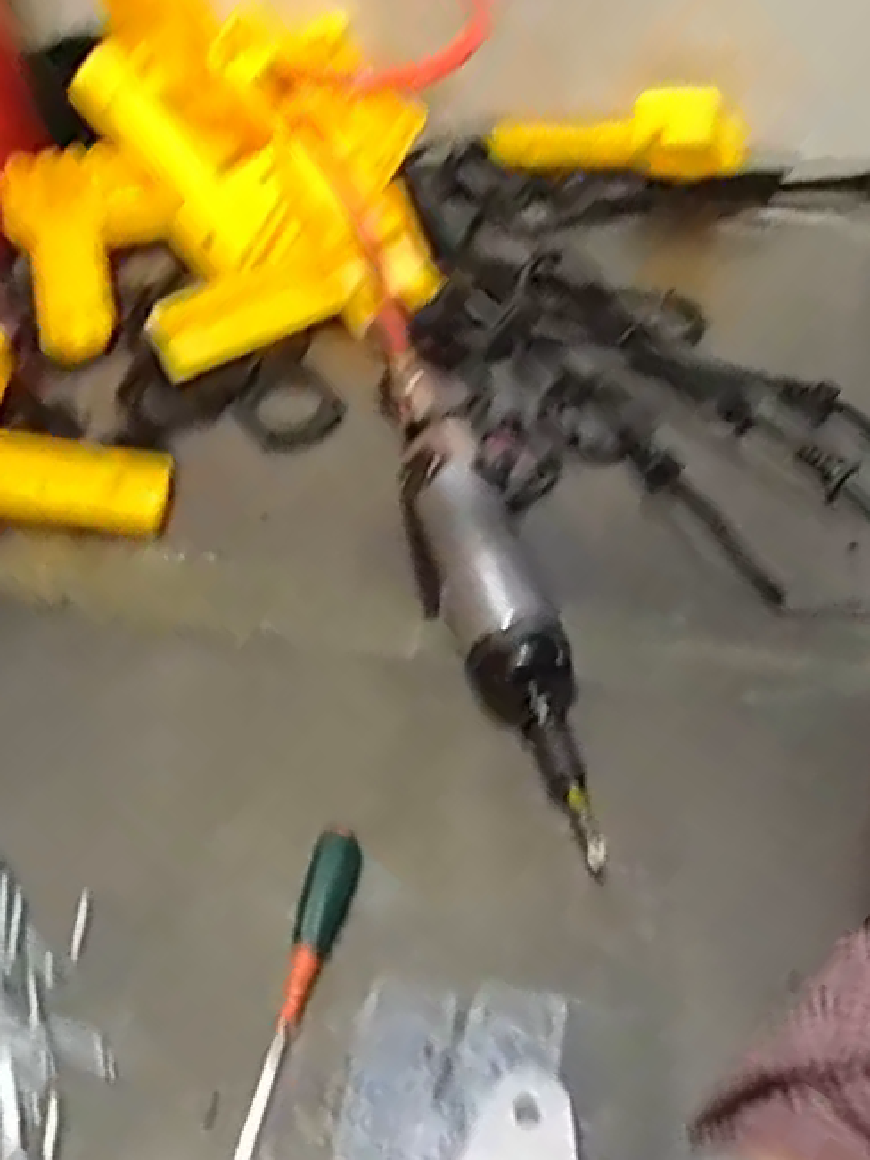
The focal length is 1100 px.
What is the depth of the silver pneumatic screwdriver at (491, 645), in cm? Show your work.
Opposite edges: (402, 426), (603, 843)
True size parallel to the image plane ≈ 19.0 cm
Size in pixels = sqrt((603 - 402)^2 + (843 - 426)^2) = 463 px
Depth = focal length * true size / size in pixels = 1100 * 19.0 / 463 = 45.1 cm
